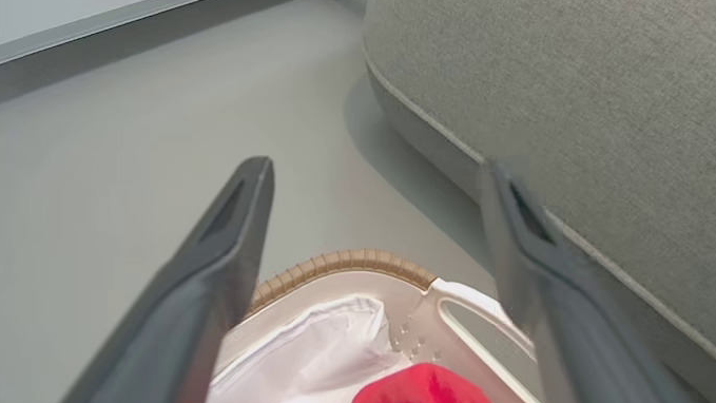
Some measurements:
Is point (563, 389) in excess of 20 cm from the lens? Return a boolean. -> False
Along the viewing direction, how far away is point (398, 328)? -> About 33.6 cm
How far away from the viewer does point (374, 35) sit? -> About 44.8 cm
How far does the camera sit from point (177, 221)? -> About 46.7 cm
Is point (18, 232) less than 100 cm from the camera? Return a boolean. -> True
